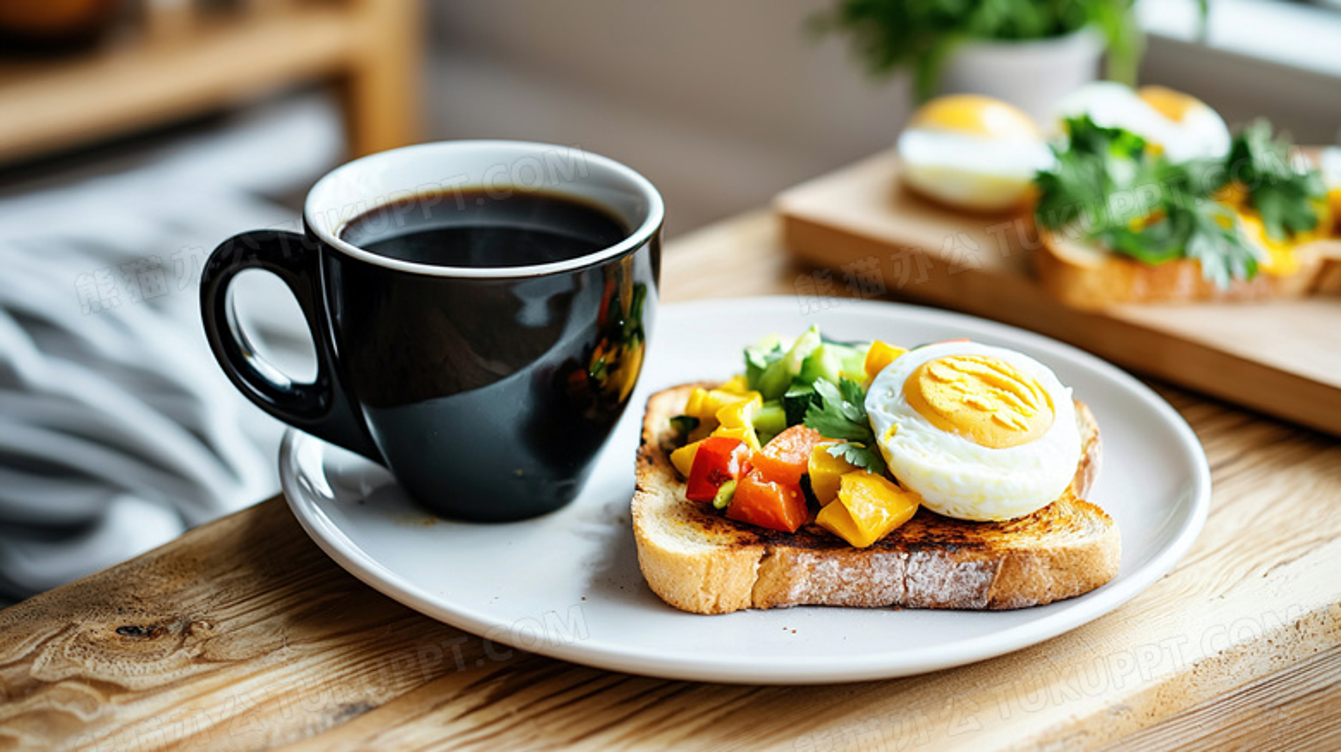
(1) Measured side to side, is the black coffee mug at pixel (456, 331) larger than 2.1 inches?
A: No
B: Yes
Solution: B
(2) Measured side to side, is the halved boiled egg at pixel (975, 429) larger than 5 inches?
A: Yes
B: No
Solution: B
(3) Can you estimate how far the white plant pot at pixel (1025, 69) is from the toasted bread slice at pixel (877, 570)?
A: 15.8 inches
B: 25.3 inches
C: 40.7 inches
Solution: A
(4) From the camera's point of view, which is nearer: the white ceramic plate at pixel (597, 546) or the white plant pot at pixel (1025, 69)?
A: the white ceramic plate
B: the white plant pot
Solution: A
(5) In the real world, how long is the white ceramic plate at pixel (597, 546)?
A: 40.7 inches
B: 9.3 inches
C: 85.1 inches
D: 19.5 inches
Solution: B
